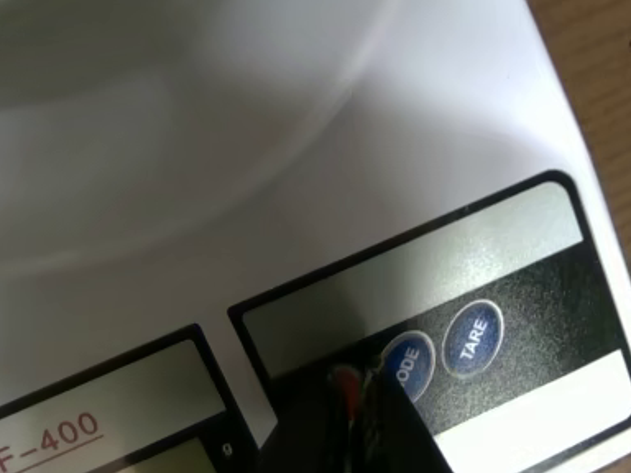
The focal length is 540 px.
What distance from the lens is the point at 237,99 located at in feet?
0.312

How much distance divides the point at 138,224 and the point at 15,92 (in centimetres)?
3.1

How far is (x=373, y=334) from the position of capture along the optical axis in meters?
0.100

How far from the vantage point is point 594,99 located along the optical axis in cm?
11.9

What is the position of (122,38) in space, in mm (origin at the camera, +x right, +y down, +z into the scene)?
(-34, -35, 96)

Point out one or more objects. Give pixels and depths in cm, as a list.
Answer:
- scale (516, 117): 9.6 cm
- MODE button (405, 363): 10.1 cm
- bowl (73, 55): 9.6 cm
- TARE button (472, 337): 10.1 cm

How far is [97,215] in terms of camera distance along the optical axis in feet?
0.313

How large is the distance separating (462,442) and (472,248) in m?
0.038

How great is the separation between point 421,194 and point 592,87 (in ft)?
0.187

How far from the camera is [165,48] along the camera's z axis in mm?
95

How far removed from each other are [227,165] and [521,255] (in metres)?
0.057

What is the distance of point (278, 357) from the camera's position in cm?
9.9

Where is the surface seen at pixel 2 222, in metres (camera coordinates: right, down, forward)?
(-0.053, -0.002, 0.095)

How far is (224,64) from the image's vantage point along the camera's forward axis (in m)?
0.095

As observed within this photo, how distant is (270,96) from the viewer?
0.095 m
